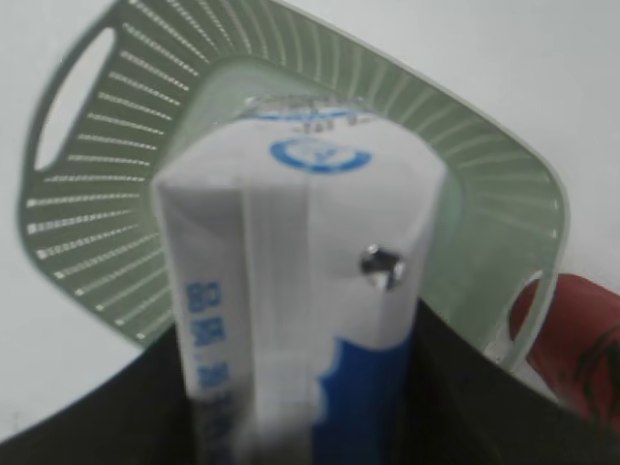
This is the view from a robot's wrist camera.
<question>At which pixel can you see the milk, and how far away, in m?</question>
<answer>(301,292), 0.064m</answer>
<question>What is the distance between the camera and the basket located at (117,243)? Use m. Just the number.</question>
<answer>0.266</answer>
